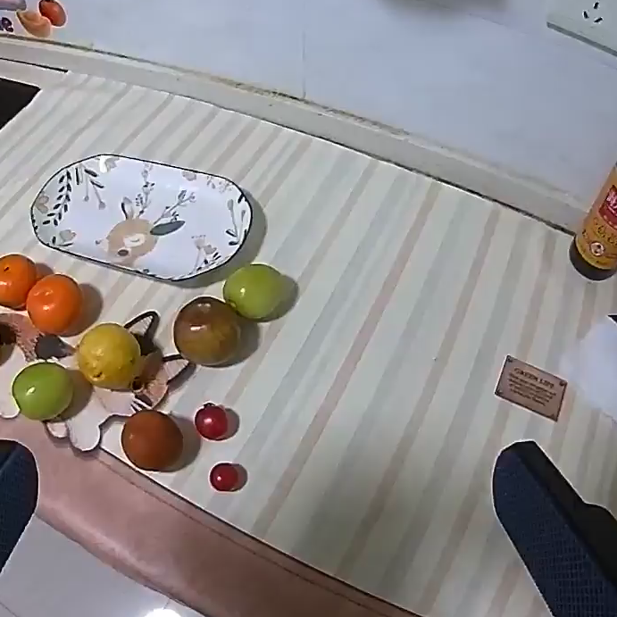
**Question:** Could the robot's hand more easily wrap fully around the orange at <56, 299> than around the oval floral plate at <170, 223>?
**Answer:** yes

**Question:** Suppose each object is pasted where the other one was. Is the brown fruit at <151, 440> now to the left or right of the orange at <56, 299>?
**Answer:** left

**Question:** If the oval floral plate at <170, 223> and the brown fruit at <151, 440> were moved into a crowded drawer, which would need the smaller clear patch, the oval floral plate at <170, 223> or the brown fruit at <151, 440>?
**Answer:** the brown fruit

**Question:** If the image were rotated 180 degrees, which side would the oval floral plate at <170, 223> be on, left or right?
**Answer:** right

**Question:** Suppose someone at the camera is told the orange at <56, 299> is leftward of the brown fruit at <151, 440>. Were they told the truth?
**Answer:** yes

